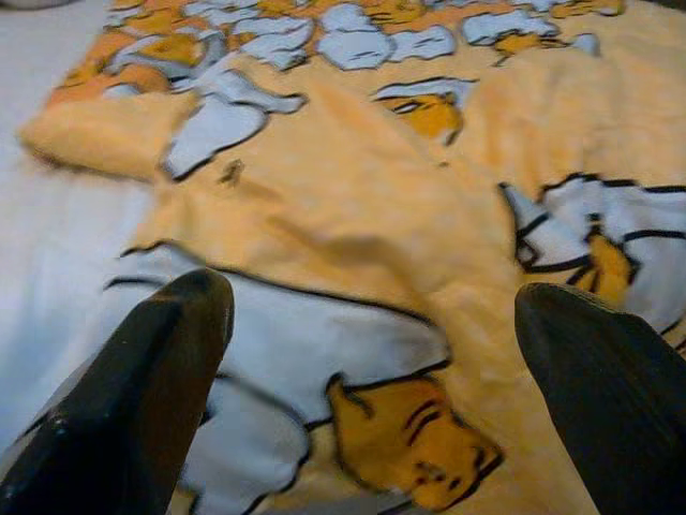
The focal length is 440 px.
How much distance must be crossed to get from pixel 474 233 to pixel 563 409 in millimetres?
220

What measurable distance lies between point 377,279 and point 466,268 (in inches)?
2.32

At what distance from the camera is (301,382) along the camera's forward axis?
27.9 cm

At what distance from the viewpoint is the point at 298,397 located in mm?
280

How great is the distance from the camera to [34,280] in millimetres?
310

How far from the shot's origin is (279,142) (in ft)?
1.116

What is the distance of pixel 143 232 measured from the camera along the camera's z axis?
0.993 feet

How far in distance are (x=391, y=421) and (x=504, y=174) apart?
0.205 m

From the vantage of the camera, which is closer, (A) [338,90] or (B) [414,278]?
(B) [414,278]

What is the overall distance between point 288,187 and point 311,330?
0.336 ft

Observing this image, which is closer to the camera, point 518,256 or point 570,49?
point 518,256

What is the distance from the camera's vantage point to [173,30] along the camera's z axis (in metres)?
0.672

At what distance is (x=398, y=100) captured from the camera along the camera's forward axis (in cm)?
45.1

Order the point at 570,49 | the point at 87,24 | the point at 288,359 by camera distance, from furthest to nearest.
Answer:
the point at 87,24
the point at 570,49
the point at 288,359

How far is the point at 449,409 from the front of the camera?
1.035 feet

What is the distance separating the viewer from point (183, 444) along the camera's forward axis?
3.08 inches

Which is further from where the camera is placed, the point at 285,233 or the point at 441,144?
the point at 441,144

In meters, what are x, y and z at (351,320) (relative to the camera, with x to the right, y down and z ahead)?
(0.006, 0.042, 0.289)

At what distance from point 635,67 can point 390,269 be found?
40.1 centimetres

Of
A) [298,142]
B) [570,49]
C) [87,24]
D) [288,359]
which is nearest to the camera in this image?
[288,359]

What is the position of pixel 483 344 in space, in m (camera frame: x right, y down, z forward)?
(0.094, 0.058, 0.289)

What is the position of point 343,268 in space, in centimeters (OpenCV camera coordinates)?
(0.1, 0.8, 29.4)

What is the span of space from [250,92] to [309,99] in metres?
0.060
